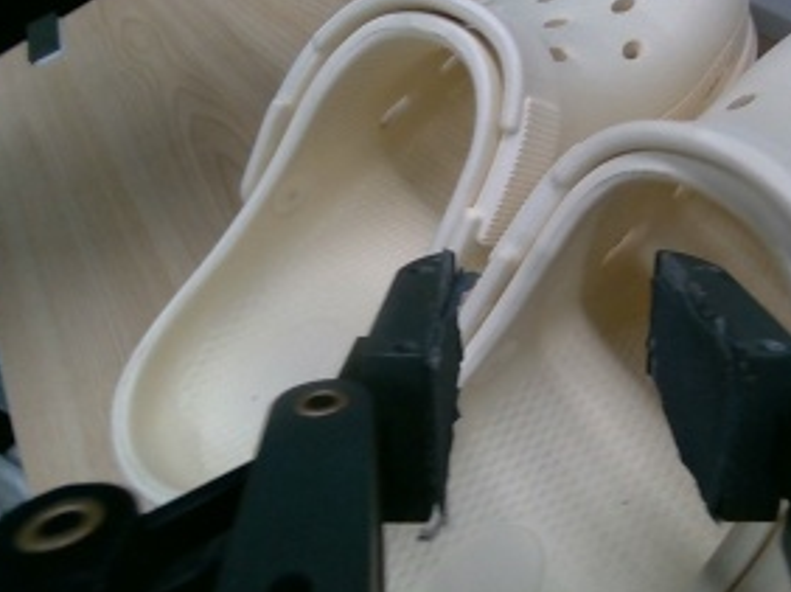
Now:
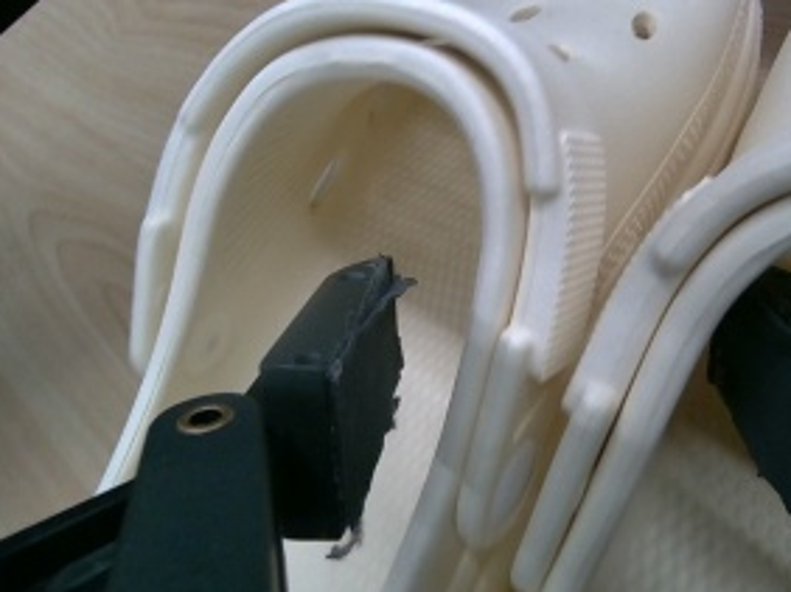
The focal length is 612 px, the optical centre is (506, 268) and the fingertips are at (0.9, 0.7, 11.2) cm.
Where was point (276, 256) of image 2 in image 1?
[349, 151]
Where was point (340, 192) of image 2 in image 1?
[404, 122]
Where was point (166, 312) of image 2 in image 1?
[270, 164]
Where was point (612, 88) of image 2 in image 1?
[591, 84]
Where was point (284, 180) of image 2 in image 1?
[367, 99]
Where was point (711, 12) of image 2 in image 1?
[689, 50]
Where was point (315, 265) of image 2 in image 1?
[374, 167]
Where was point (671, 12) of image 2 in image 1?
[657, 45]
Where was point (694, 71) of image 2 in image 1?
[658, 87]
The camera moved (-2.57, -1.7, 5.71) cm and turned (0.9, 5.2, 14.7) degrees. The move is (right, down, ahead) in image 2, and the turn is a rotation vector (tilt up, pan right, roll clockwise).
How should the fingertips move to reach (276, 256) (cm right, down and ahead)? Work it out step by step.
Match in image 1: (349, 151)
Lens distortion: small
With the camera's turn undone = (349, 151) rotated by (-0.9, -5.2, -14.7) degrees = (265, 210)
Parallax in y = 210 - 256 = -46 px
Pixels from centre = 210 - 268 = -58 px
Depth = (focal length * move down - pixels from centre * move ahead) / parallax = (612 * (-1.7) - (-58) * 5.71) / (-46) = (-1040.4 - (-331.18)) / (-46) = -709.22 / (-46) = 15.4 cm
Right of the camera = (x - centre x) * depth / focal length = (276 - 506) * 15.4 / 612 = -5.8 cm
Down from the camera = (y - centre y) * depth / focal length = (256 - 268) * 15.4 / 612 = -0.3 cm
Offset = (right, down, depth) - fingertips = (-5.8, -0.3, 15.4) - (0.9, 0.7, 11.2) = (-6.7, -1.0, 4.2) cm
Is that point where the fingertips would close? no
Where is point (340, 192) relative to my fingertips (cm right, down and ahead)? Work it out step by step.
Match in image 1: (404, 122)
Lens distortion: small
With the camera's turn undone = (404, 122) rotated by (-0.9, -5.2, -14.7) degrees = (313, 167)
Parallax in x = 313 - 340 = -27 px
Pixels from centre = 313 - 506 = -193 px
Depth = (focal length * move right - pixels from centre * move ahead) / parallax = (612 * (-2.57) - (-193) * 5.71) / (-27) = (-1572.84 - (-1102.03)) / (-27) = -470.81 / (-27) = 17.4 cm
Right of the camera = (x - centre x) * depth / focal length = (340 - 506) * 17.4 / 612 = -4.7 cm
Down from the camera = (y - centre y) * depth / focal length = (192 - 268) * 17.4 / 612 = -2.2 cm
Offset = (right, down, depth) - fingertips = (-4.7, -2.2, 17.4) - (0.9, 0.7, 11.2) = (-5.6, -2.9, 6.2) cm
Is that point where the fingertips would close? no
